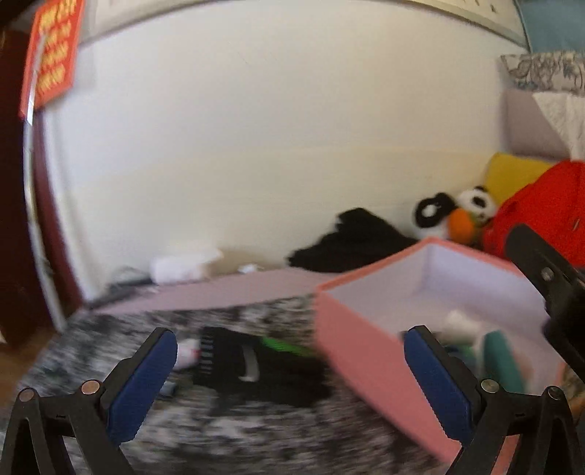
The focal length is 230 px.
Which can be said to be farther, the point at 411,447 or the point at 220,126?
the point at 220,126

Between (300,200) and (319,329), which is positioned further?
(300,200)

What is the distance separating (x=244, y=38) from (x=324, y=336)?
2.530ft

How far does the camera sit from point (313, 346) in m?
0.402

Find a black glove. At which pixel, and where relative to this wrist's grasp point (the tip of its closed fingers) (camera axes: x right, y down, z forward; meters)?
(256, 369), offset (-0.050, 0.145, 0.209)

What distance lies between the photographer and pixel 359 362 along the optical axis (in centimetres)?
29.9

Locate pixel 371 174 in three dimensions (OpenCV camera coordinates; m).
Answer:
(0.235, -0.206, 0.720)

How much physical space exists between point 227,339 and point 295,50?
2.404ft

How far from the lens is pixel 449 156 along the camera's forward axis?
28.04 inches

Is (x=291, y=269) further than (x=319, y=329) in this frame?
Yes

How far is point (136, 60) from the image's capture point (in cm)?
54.7

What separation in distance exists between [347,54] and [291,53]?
0.164 m

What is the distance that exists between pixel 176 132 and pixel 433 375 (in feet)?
2.547

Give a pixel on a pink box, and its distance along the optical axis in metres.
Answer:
(351, 340), 0.308 metres

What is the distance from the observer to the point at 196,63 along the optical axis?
0.578 m

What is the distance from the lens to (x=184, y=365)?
0.371 m

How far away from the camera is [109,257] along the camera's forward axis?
0.748 metres

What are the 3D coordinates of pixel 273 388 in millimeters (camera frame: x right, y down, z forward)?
(-24, 195, 313)

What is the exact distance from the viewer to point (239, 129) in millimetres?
656
